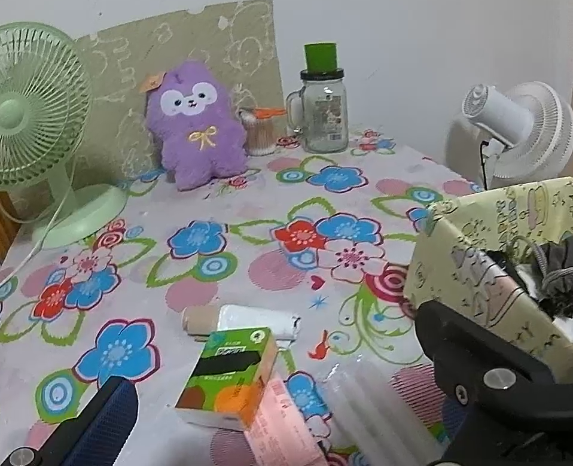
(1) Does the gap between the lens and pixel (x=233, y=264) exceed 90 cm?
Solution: no
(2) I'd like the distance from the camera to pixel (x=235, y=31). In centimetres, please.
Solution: 59.4
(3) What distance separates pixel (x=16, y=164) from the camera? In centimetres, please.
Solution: 36.0
